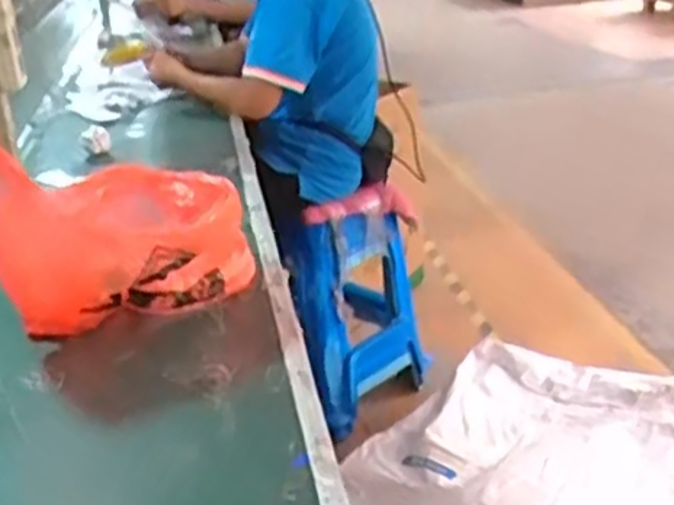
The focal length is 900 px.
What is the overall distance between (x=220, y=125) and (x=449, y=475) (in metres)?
0.707

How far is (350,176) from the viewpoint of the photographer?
180.5cm

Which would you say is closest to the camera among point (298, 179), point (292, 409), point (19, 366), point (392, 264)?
point (292, 409)

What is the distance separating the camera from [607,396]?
179.1cm

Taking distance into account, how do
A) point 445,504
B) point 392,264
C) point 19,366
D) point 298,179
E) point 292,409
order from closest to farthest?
point 292,409
point 19,366
point 445,504
point 298,179
point 392,264

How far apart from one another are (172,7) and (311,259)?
1191 mm

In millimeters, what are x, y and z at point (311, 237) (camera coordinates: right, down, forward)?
(-50, -30, 1763)

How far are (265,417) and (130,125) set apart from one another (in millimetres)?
1078

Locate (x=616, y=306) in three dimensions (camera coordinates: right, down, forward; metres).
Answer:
(0.746, 0.145, 2.405)

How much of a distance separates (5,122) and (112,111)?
1.374 ft

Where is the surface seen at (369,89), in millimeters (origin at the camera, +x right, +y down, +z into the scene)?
(64, -319, 1754)

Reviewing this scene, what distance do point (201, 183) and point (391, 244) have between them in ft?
3.037

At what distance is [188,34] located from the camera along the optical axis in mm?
2486

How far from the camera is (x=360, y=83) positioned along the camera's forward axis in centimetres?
173.1

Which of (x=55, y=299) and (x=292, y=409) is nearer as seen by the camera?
(x=292, y=409)

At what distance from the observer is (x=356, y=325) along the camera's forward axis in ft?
7.494

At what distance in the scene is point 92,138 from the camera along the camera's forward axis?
1.470m

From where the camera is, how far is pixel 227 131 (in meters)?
1.522

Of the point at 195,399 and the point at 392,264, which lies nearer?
the point at 195,399

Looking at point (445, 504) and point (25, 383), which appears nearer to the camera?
point (25, 383)

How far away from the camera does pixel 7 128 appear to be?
51.91 inches

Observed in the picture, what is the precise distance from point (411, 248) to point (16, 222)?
5.821 feet

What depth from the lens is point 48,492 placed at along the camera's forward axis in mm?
691
